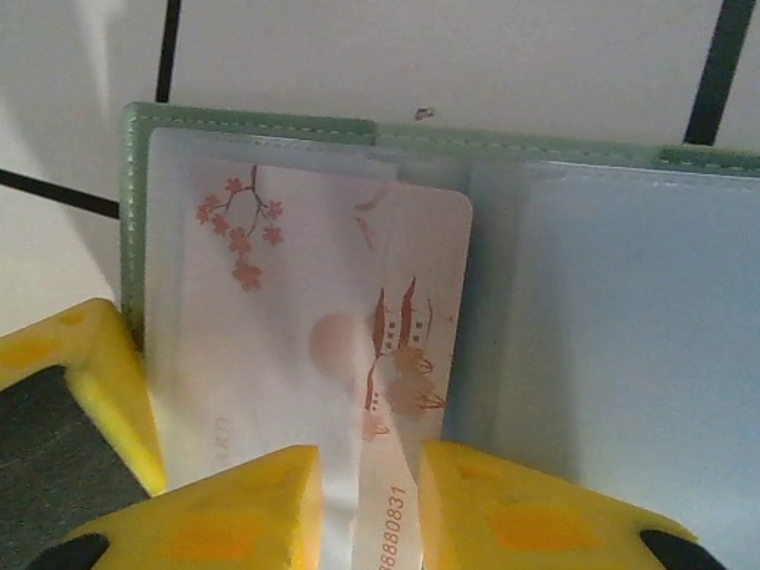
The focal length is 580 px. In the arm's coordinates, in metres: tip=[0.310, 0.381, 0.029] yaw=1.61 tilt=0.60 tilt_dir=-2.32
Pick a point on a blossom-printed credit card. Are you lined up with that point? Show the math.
Blossom-printed credit card: pixel (320, 281)
Spot straight below the gripper: (388, 455)
Gap right in the picture ~ -0.011 m
Gap up in the picture ~ 0.030 m
Picture right, in the arm's axes = (cos(yaw), sin(yaw)) = (cos(1.61), sin(1.61)) = (-0.039, 0.999)
Picture up, in the arm's axes = (-sin(yaw), cos(yaw)) = (-0.999, -0.039)
Move = gap right * picture right + gap up * picture up = -0.011 * (-0.039, 0.999) + 0.030 * (-0.999, -0.039) = (-0.030, -0.012) m
Target = tip + move = (0.310, 0.381) + (-0.030, -0.012) = (0.280, 0.369) m
Distance to move = sqrt((-0.030)**2 + (-0.012)**2) = 0.032 m
Lined up (within 0.02 m)? 0.032 >= 0.02, so no
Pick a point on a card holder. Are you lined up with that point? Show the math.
Card holder: pixel (642, 352)
Spot straight below the gripper: (388, 455)
Gap right in the picture ~ 0.040 m
Gap up in the picture ~ 0.020 m
Picture right, in the arm's axes = (cos(yaw), sin(yaw)) = (cos(1.61), sin(1.61)) = (-0.039, 0.999)
Picture up, in the arm's axes = (-sin(yaw), cos(yaw)) = (-0.999, -0.039)
Move = gap right * picture right + gap up * picture up = 0.040 * (-0.039, 0.999) + 0.020 * (-0.999, -0.039) = (-0.022, 0.039) m
Target = tip + move = (0.310, 0.381) + (-0.022, 0.039) = (0.288, 0.420) m
Distance to move = sqrt((-0.022)**2 + 0.039**2) = 0.045 m
Lined up (within 0.02 m)? 0.045 >= 0.02, so no
